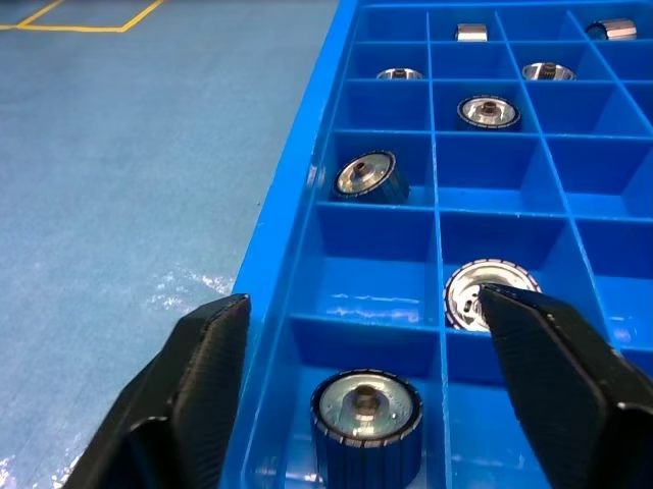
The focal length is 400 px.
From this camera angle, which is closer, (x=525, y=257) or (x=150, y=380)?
(x=150, y=380)

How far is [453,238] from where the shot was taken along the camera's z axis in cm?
18.5

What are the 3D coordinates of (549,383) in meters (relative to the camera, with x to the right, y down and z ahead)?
(0.042, 0.025, 0.073)

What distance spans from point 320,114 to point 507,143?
0.327 ft

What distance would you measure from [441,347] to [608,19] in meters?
0.307

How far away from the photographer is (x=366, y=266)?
19.6 centimetres

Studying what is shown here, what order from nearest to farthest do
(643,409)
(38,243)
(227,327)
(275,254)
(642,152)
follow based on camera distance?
(643,409)
(227,327)
(275,254)
(642,152)
(38,243)

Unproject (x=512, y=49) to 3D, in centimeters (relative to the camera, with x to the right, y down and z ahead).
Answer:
(13.4, -14.1, 27.8)

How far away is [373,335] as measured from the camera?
14.2 cm

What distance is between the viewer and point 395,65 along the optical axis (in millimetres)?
294

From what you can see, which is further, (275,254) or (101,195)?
(101,195)

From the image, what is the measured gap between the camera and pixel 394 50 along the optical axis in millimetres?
289

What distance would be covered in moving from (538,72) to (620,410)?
0.877 feet

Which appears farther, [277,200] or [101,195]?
[101,195]

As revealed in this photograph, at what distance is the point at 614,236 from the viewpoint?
0.168 m

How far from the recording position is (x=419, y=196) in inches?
8.69

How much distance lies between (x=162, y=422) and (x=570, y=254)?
0.520 ft

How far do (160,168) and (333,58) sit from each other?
0.138 meters

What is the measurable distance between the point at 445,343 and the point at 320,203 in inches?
3.28

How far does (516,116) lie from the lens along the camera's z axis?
227 mm

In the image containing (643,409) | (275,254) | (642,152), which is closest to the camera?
(643,409)

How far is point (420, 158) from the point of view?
0.716ft

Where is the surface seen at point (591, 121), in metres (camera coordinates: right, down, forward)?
(0.164, -0.078, 0.240)
